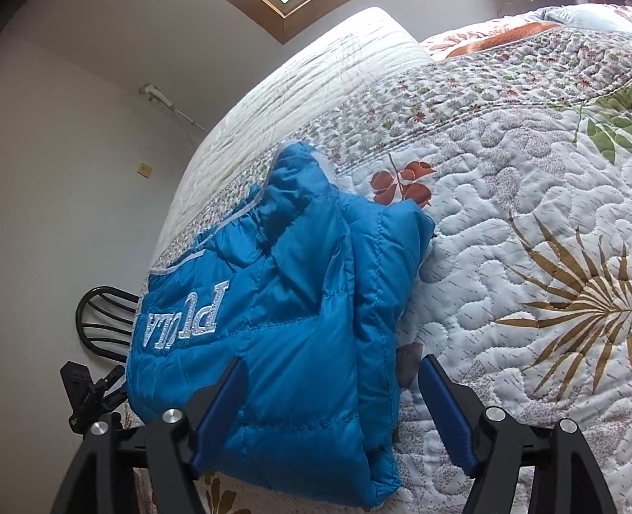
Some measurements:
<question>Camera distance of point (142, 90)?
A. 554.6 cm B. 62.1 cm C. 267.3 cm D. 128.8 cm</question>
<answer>D</answer>
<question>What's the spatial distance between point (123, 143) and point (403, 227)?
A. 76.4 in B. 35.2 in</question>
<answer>A</answer>
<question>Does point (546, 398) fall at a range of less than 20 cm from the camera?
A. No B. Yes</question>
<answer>B</answer>
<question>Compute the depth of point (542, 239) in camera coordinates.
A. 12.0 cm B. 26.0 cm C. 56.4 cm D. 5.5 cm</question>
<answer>A</answer>
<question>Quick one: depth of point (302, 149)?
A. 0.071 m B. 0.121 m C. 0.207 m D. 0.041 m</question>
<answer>C</answer>
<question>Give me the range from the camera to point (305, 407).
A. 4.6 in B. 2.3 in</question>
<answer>A</answer>
